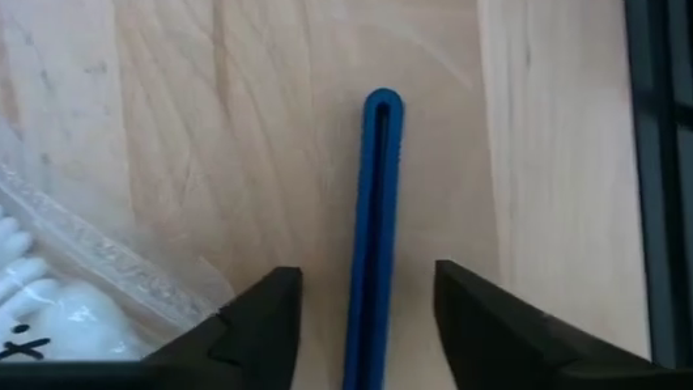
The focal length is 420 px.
| range to the slim blue handle near x=371, y=249 | 93 millimeters. |
| range the slim blue handle near x=371, y=249 to pixel x=347, y=93 | 34 millimeters. |
| farther from camera (pixel x=412, y=336 vs pixel x=270, y=374) | Pixel x=412, y=336. |
| depth reading for pixel x=294, y=219 | 87 millimeters. |
